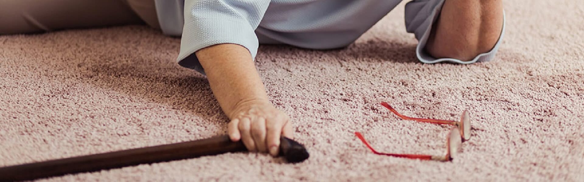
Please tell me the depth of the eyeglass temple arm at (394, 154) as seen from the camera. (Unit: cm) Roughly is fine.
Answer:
122 cm.
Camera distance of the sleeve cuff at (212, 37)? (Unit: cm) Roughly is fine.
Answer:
136 cm.
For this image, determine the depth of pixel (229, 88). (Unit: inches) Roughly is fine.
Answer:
52 in.
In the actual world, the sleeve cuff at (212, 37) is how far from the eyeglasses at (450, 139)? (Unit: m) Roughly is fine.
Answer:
0.40 m.
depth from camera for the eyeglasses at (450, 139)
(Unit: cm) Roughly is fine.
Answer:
121 cm.
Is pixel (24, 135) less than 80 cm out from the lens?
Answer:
No.
